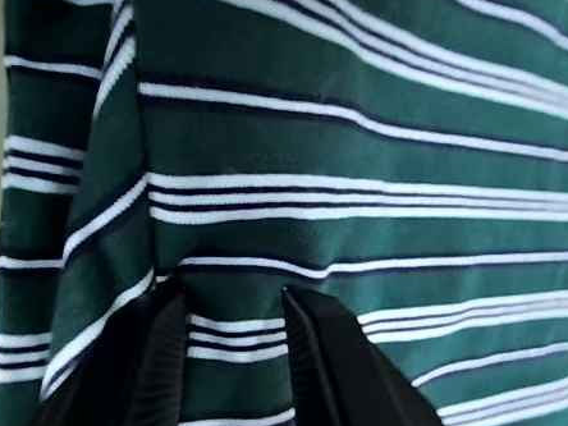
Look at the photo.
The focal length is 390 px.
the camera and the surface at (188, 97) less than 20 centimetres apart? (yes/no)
Yes

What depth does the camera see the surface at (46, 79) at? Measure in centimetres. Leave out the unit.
8.3

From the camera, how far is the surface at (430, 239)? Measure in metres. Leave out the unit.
0.137

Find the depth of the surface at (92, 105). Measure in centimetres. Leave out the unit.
8.7

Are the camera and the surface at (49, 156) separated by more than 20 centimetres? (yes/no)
No

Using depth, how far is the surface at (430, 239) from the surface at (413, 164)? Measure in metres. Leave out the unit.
0.026

